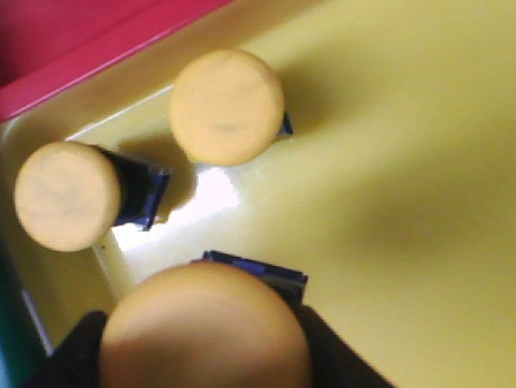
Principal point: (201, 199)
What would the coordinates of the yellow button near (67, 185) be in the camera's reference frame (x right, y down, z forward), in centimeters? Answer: (-4.7, -0.5, 20.0)
